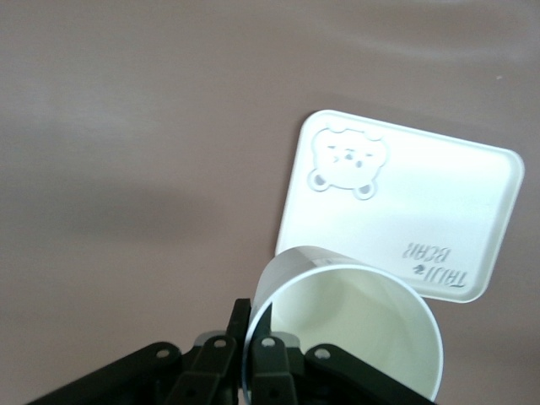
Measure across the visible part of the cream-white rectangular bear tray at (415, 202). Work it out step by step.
Real span ~ 31.1 cm
Edge pixels: (290, 183), (504, 231)
Span in pixels = sqrt((504 - 290)**2 + (231 - 183)**2) = 219 px
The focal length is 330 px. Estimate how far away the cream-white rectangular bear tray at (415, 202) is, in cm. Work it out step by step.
Depth = focal length * real span / span in pixels = 330 * 31.1 / 219 = 46.9 cm
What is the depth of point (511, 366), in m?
0.501
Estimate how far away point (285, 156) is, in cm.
42.4
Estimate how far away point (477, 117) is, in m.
0.432
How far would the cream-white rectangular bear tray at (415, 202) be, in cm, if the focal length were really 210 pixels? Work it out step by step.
Depth = focal length * real span / span in pixels = 210 * 31.1 / 219 = 29.8 cm
